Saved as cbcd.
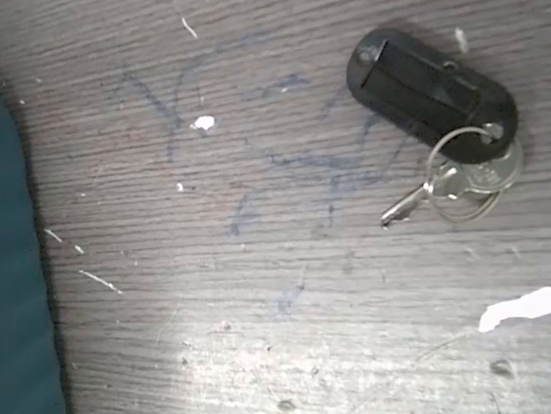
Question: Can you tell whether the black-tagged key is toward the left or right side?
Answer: Right

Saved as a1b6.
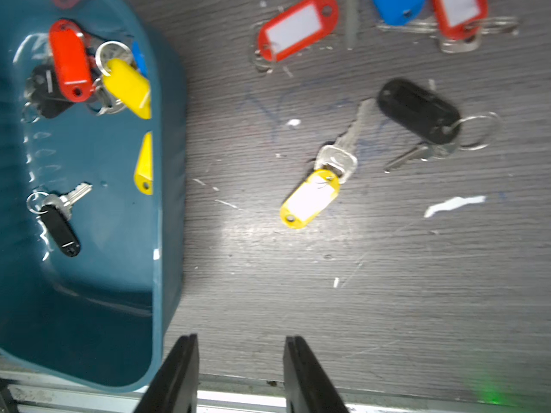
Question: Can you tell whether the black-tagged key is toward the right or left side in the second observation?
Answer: Right

